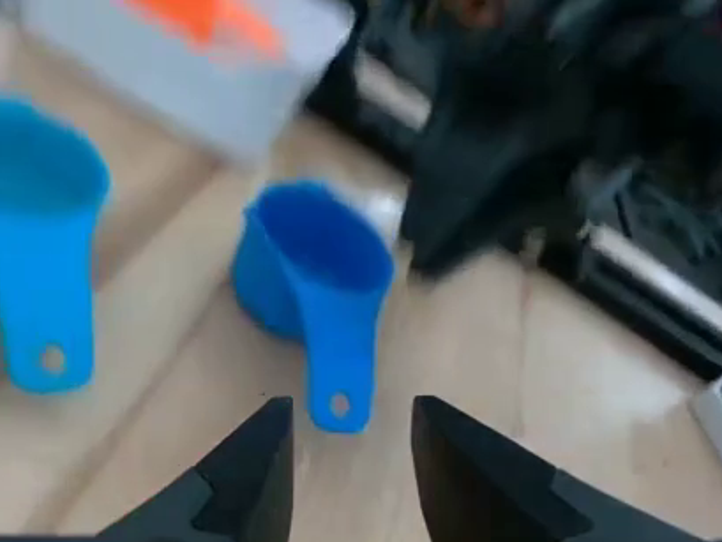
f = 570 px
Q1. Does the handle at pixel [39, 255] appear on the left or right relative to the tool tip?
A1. left

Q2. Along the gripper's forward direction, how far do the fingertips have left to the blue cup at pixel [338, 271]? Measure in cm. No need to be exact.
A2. about 20 centimetres

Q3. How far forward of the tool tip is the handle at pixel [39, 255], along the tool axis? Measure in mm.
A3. about 109 millimetres

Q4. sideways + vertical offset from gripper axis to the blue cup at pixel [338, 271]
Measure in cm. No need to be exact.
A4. 1 centimetre right, then 3 centimetres down

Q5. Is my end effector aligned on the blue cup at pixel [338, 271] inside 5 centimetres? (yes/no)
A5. yes

